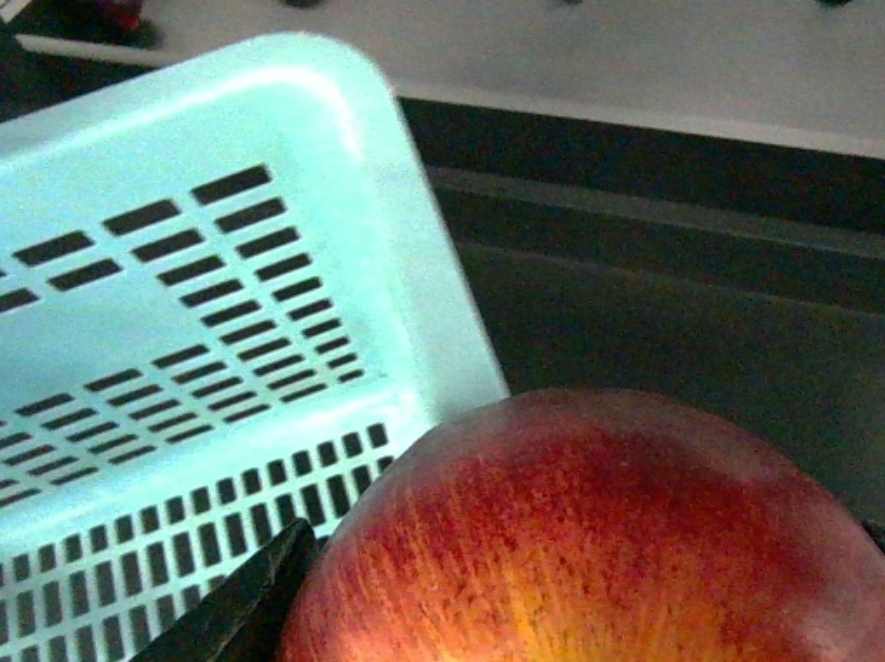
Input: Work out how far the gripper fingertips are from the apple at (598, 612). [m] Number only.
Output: 0.039
